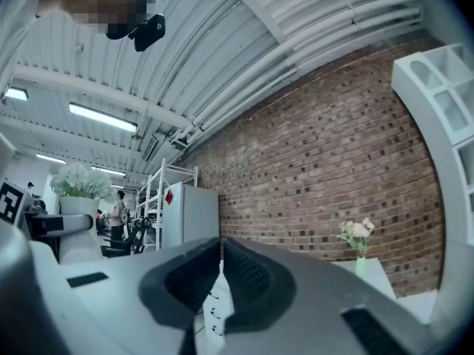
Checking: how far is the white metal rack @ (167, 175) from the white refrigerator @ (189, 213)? Roughly 106.5cm
